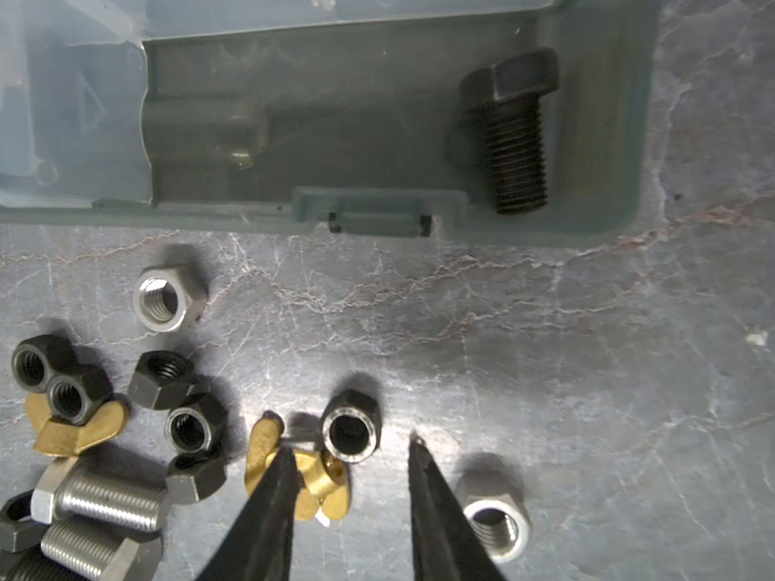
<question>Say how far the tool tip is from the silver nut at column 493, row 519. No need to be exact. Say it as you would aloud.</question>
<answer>Seventy-two millimetres.</answer>
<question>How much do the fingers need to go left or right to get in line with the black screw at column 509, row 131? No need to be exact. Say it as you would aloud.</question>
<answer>Forty-three millimetres right.</answer>
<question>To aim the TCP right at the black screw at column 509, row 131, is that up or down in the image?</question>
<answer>Up.</answer>
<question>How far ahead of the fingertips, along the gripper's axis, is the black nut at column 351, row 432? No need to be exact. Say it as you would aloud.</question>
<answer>Thirty-six millimetres.</answer>
